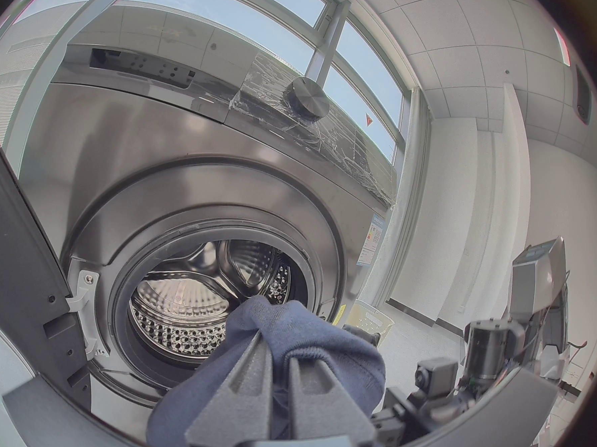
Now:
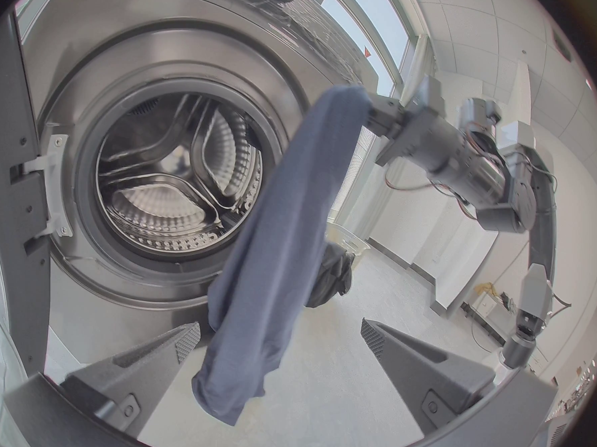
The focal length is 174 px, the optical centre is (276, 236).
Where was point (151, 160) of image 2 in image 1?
[179, 258]
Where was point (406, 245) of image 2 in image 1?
[429, 301]
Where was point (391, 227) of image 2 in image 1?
[411, 284]
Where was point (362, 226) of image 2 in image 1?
[382, 290]
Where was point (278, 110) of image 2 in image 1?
[309, 239]
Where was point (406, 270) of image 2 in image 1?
[432, 327]
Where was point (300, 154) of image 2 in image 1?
moved
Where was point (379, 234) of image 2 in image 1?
[400, 294]
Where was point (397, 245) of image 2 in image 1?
[419, 302]
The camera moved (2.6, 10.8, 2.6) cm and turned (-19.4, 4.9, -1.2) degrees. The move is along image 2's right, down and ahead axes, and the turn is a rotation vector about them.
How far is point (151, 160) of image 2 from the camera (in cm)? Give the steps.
In image 1: (179, 258)
Lens distortion: too large to triangulate
Depth ≈ 37.2 cm
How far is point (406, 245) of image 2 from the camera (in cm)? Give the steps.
In image 1: (429, 301)
Lens distortion: too large to triangulate
Depth ≈ 189.4 cm
